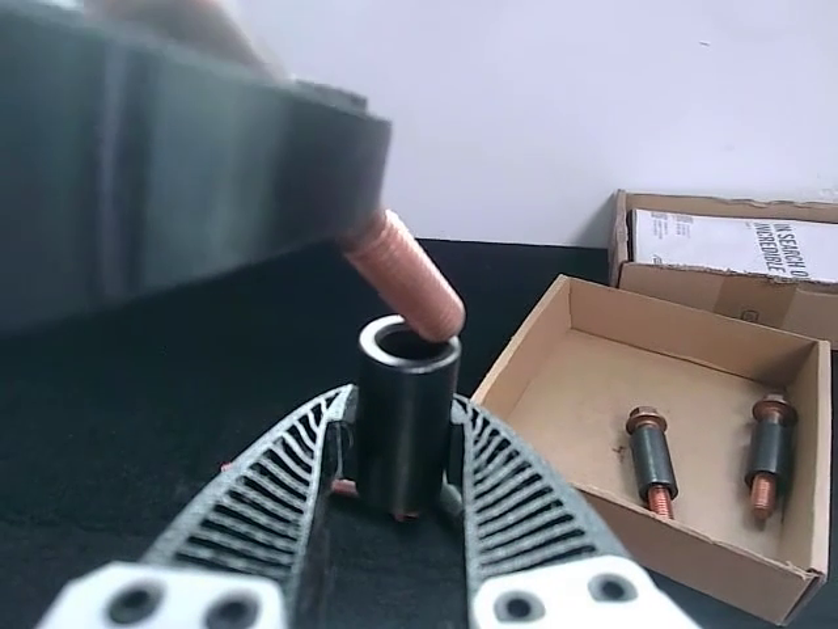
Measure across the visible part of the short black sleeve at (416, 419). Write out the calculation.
True span ≈ 2.0 cm
Opposite edges: (356, 412), (451, 424)
Span in the image = √((451 − 356)² + (424 − 412)²) = 96 px
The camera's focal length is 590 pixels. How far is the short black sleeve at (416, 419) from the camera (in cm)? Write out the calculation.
Depth = focal length × true span ÷ span in the image = 590 × 2.0 ÷ 96 = 12.3 cm
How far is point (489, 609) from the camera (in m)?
0.077
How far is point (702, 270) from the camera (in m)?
0.361
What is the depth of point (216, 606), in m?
0.075
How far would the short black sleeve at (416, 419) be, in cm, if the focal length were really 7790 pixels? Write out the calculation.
Depth = focal length × true span ÷ span in the image = 7790 × 2.0 ÷ 96 = 162.3 cm
